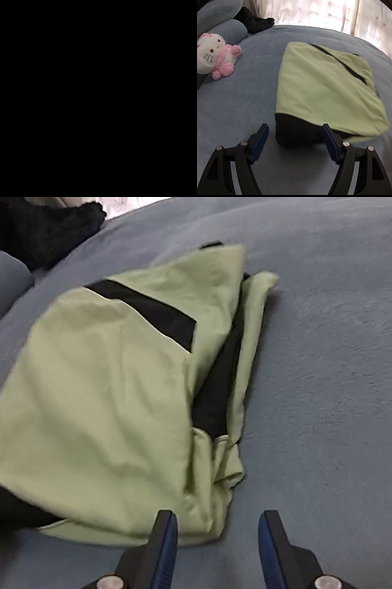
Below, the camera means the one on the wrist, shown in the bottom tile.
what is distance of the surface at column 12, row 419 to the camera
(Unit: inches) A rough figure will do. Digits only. 12
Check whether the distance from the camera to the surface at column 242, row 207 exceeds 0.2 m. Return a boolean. true
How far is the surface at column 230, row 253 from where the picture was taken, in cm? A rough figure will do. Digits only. 31
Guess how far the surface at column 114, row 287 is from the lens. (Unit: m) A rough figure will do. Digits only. 0.38
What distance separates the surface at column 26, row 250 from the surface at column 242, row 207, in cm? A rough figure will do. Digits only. 63
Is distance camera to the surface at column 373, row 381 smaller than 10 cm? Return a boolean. false
